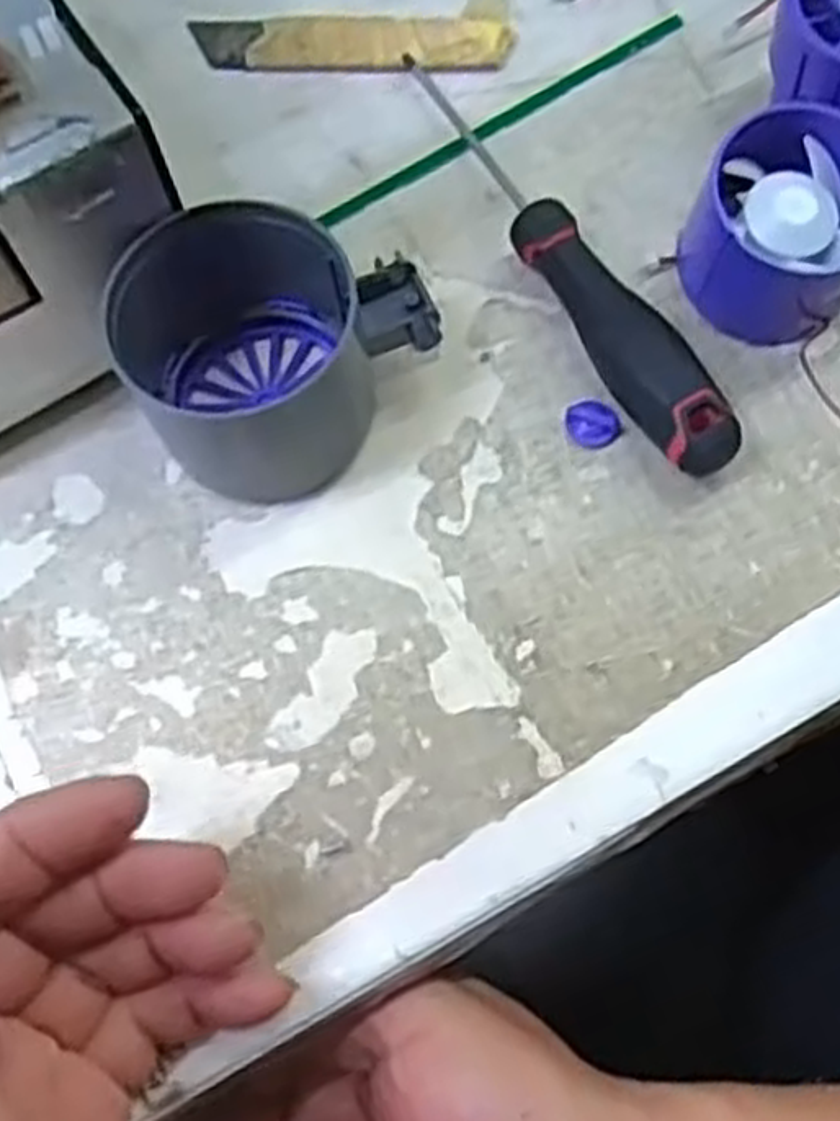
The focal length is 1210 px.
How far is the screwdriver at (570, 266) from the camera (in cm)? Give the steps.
Edges: (407, 54), (708, 475)
True size across the view ~ 14.4 cm
Size in the image = sqrt((708 - 407)**2 + (475 - 54)**2) = 518 px
Depth = focal length * true size / size in the image = 1210 * 14.4 / 518 = 33.6 cm
